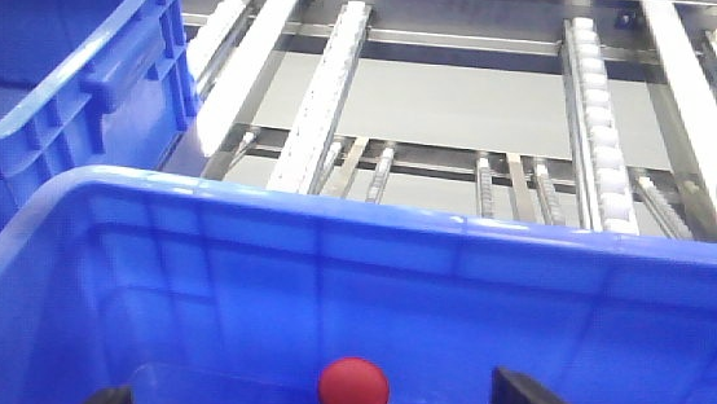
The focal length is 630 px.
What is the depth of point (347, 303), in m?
0.348
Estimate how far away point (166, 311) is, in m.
0.391
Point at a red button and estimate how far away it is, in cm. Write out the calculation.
Location: (352, 389)
Edges: (319, 391), (388, 391)
Size in the image = 388 − 319 = 69 px
Actual size ≈ 3.7 cm
Depth = focal length × actual size / size in the image = 630 × 3.7 / 69 = 33.8 cm
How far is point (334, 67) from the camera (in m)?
0.774
